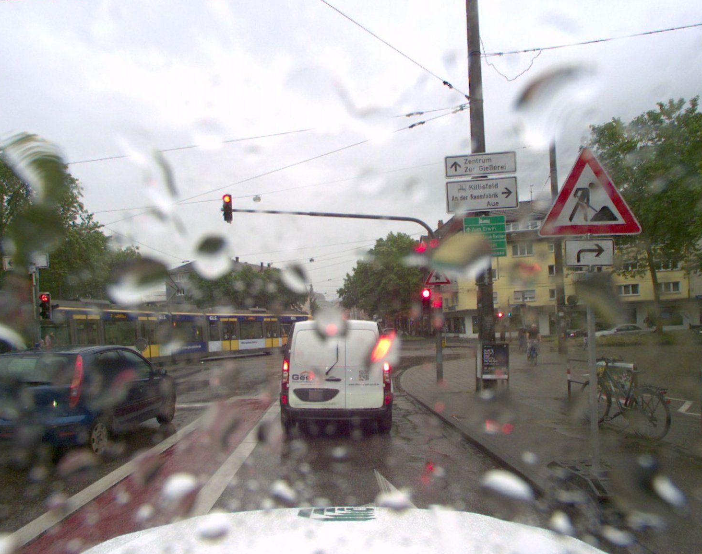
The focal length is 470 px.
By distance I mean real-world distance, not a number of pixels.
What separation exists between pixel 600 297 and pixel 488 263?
4792 cm

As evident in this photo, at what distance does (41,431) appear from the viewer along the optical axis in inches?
201

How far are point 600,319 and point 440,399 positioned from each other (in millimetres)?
51445

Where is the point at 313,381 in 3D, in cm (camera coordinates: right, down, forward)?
(-58, 155, 682)

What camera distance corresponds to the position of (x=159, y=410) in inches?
300

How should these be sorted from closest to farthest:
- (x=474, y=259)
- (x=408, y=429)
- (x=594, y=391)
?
1. (x=408, y=429)
2. (x=594, y=391)
3. (x=474, y=259)

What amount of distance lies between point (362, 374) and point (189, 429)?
3.07m

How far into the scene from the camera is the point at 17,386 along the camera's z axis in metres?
5.24

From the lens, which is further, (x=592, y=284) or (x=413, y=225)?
(x=592, y=284)

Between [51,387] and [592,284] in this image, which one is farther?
[592,284]

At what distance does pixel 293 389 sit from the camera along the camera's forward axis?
267 inches

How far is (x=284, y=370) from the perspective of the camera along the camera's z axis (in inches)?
270

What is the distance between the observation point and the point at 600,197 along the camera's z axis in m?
4.03

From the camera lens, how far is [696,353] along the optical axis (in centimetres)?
2425

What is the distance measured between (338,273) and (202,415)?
405 centimetres

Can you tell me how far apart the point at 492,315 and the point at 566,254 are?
8.12 metres

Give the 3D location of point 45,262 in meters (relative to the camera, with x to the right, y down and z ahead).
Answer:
(-9.80, -0.43, 14.57)

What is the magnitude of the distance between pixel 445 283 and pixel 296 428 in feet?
30.8

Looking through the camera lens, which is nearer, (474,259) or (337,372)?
(337,372)

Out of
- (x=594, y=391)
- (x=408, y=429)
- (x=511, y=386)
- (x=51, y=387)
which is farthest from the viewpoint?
(x=511, y=386)

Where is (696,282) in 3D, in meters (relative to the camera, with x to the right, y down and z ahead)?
(37.34, 0.76, 52.62)

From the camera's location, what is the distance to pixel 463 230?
11722mm

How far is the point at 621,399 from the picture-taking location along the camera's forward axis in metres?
7.16
